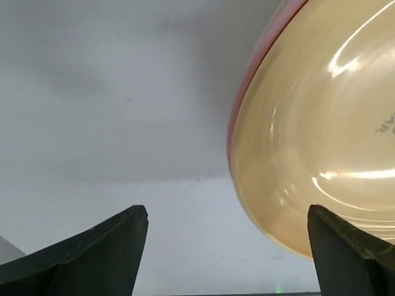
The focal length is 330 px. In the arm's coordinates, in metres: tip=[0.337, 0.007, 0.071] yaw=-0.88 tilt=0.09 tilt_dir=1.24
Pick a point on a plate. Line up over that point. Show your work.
Plate: pixel (385, 122)
Where the gripper would land: (231, 133)
Gap right in the image ≈ 0.074 m
Gap up in the image ≈ 0.027 m
Image right, in the arm's axes = (cos(yaw), sin(yaw)) = (cos(-0.88), sin(-0.88)) = (0.637, -0.771)
Image up, in the arm's axes = (-sin(yaw), cos(yaw)) = (0.771, 0.637)
Move = gap right × image right + gap up × image up = 0.074 × (0.637, -0.771) + 0.027 × (0.771, 0.637) = (0.068, -0.040) m
New position = tip + move = (0.337, 0.007) + (0.068, -0.040) = (0.405, -0.033) m
Length of the move = √(0.068² + (-0.040)²) = 0.079 m
Already lined up (within 0.02 m)? 0.079 ≥ 0.02, so no
